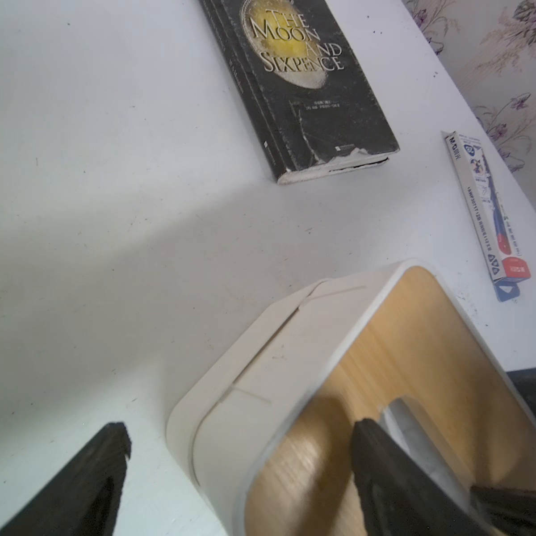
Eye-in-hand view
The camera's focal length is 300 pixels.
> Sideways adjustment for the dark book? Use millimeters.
68 millimetres right.
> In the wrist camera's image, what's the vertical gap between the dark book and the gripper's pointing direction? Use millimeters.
83 millimetres up.
